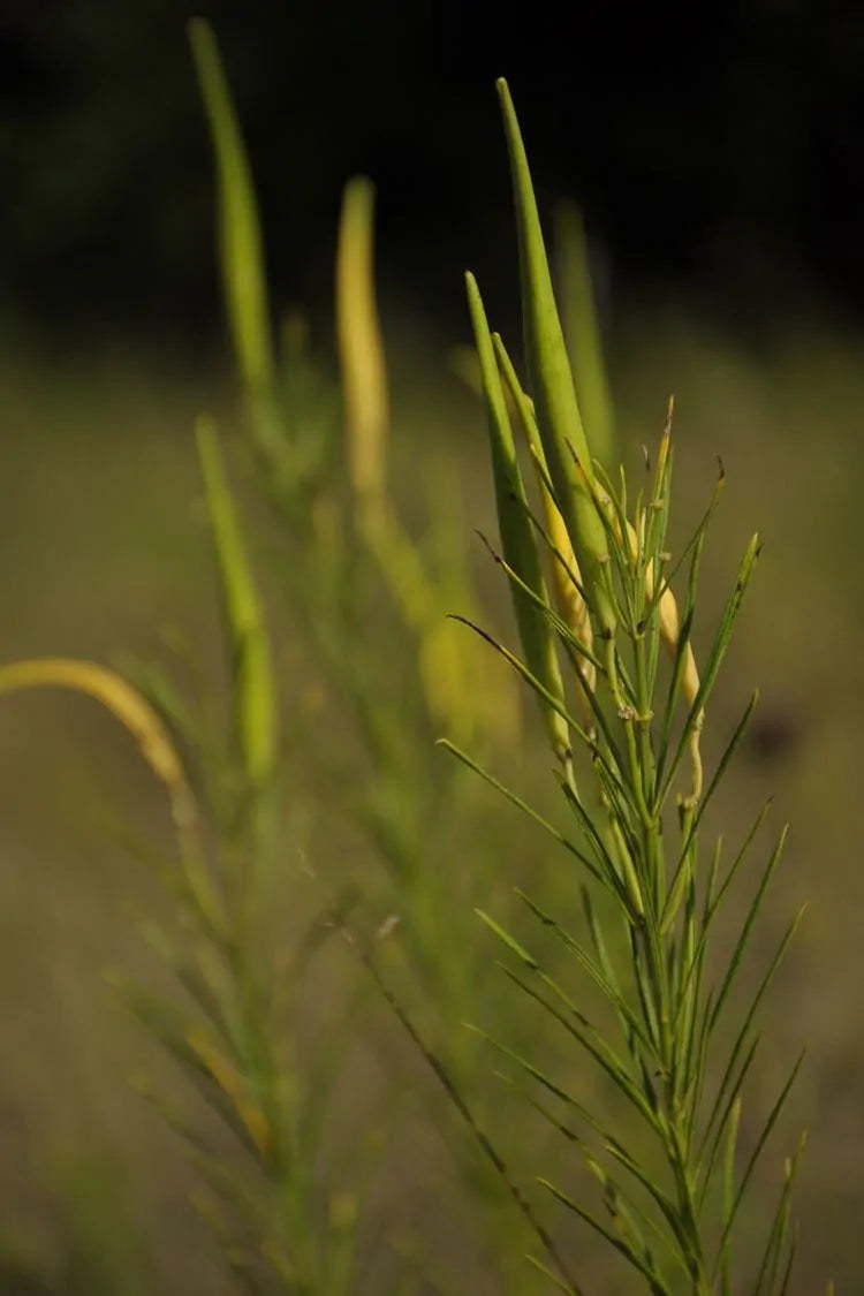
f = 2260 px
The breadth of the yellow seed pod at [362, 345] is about 1.0 centimetres.
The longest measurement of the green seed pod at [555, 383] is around 8.1 centimetres.
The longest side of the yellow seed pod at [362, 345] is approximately 7.6 centimetres.
